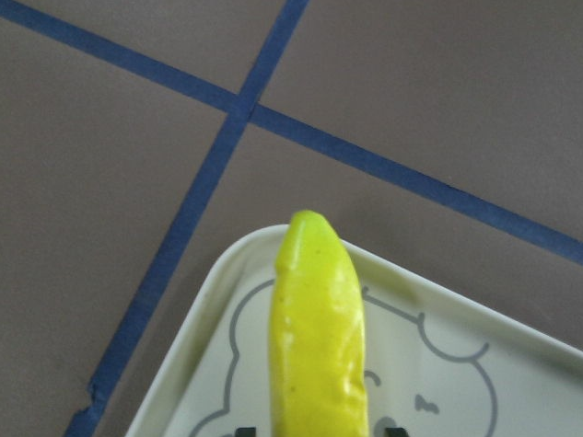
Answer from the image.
Q1. How far into the scene is the spot at pixel (418, 163), counting from the camera? I need it in cm. No need to be exact. Number only.
A1. 19

Q2. Which is nearer to the camera, would you say: the spot at pixel (405, 272) or the spot at pixel (312, 421)?
A2. spot at pixel (312, 421)

Q3. Depth estimate for the spot at pixel (432, 281), please. I need it in cm. No need to be exact. Number only.
A3. 18

Q4. How far back from the lens is the spot at pixel (13, 50)? I need it in cm. No need to be exact. Number only.
A4. 19

Q5. Range to the spot at pixel (64, 59)? I need it in cm. No need to be exact. Number only.
A5. 19

